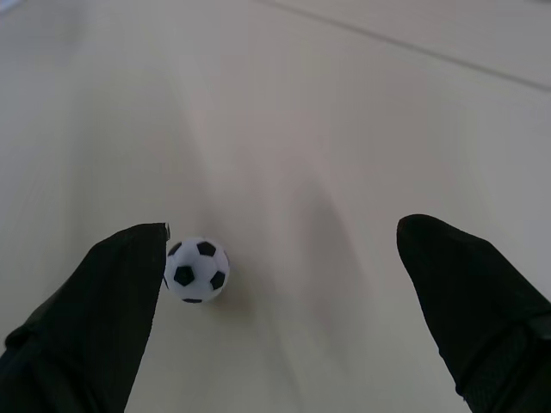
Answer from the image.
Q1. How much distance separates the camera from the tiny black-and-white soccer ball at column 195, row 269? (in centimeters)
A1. about 13.0cm

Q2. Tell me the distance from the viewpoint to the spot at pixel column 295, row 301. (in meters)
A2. about 0.137m

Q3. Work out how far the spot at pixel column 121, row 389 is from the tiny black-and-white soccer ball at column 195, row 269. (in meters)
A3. about 0.062m

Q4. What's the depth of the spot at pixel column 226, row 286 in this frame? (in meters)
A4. about 0.138m

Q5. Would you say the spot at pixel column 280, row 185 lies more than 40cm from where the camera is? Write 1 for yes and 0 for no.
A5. 0

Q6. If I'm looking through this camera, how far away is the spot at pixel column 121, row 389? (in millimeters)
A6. about 70mm

